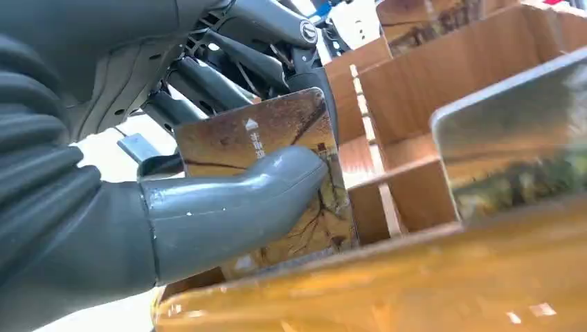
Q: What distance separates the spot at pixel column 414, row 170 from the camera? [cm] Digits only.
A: 14.6
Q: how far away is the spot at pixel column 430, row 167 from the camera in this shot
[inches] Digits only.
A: 5.7
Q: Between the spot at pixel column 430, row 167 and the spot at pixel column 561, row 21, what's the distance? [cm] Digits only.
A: 15.7
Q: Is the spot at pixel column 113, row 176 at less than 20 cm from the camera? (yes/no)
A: No
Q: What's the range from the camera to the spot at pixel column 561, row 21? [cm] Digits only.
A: 19.7
